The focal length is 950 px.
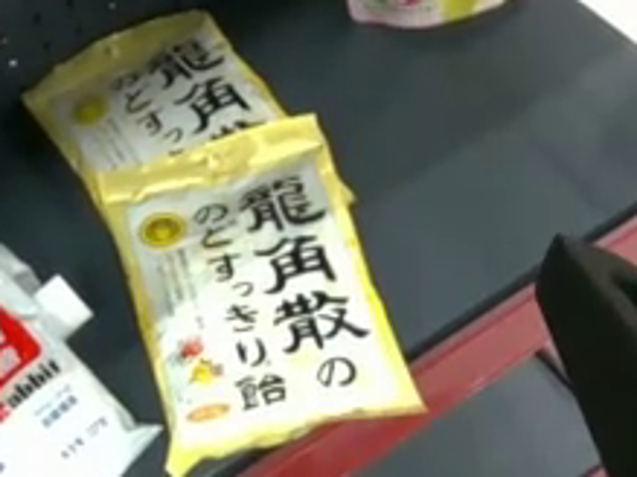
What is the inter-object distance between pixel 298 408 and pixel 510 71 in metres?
0.267

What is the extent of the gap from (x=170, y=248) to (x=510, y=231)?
0.191m

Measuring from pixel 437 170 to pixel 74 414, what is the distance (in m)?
0.259

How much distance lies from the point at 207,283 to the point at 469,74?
0.732 ft

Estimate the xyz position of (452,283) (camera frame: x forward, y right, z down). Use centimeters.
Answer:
(55.6, 7.0, 2.6)

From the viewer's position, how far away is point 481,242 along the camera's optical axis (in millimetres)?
570

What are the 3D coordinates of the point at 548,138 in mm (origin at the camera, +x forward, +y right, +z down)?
(608, 129, -57)

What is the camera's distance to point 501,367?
0.572 m

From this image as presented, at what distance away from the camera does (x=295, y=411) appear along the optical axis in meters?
0.487

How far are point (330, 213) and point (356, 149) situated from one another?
2.69 inches

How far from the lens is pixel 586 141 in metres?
0.607

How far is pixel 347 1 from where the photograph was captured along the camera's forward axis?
0.661 m

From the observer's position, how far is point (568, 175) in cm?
59.5

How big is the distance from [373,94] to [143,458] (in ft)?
0.893

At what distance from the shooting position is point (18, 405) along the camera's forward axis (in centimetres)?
47.1

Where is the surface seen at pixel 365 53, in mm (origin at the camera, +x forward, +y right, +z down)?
(638, 26, -115)

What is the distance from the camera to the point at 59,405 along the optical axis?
0.476 metres

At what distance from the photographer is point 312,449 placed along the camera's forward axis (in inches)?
20.17
